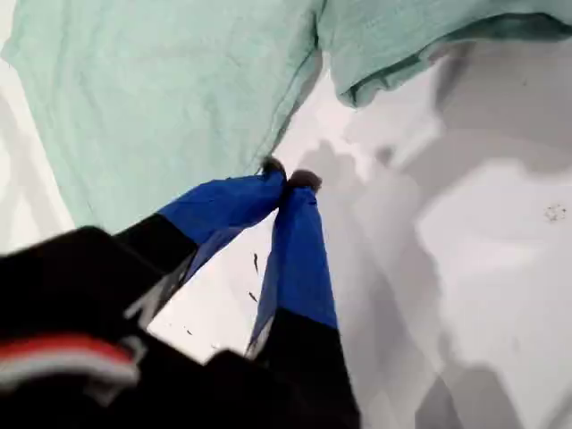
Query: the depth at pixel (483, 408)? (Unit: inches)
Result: It's roughly 6.0 inches from the lens.
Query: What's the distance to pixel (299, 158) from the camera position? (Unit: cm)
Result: Depth: 17.8 centimetres.
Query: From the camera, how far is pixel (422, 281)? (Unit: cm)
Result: Looks like 16.0 centimetres.
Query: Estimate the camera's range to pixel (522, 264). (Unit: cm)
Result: 14.0 centimetres or so.
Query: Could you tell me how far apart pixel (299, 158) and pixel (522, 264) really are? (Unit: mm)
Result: Estimated: 88 millimetres.
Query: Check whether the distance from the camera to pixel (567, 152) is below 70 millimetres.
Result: No.
